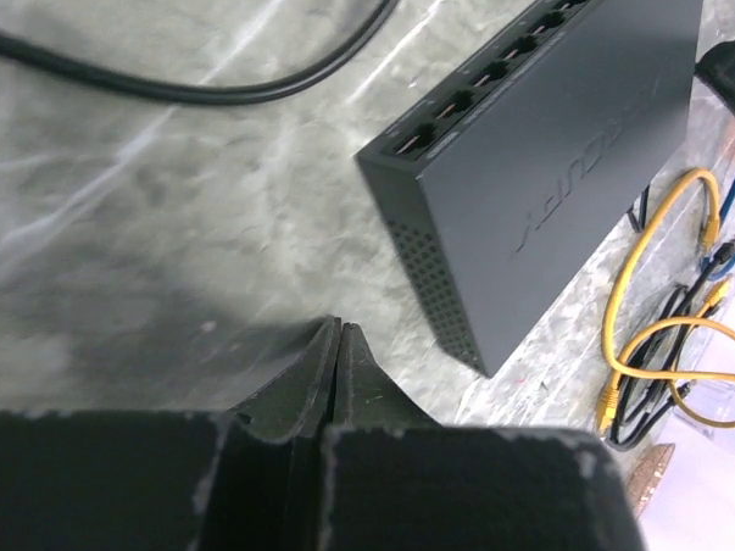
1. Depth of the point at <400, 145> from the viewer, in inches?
Roughly 5.1 in.
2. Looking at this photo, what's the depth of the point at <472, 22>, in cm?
It's 14.4 cm away.
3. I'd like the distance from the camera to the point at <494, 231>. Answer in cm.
It's roughly 14.7 cm from the lens.
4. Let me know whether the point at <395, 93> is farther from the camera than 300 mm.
No.
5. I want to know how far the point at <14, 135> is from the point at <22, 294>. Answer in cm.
~3.0 cm
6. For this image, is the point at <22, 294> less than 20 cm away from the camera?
Yes.
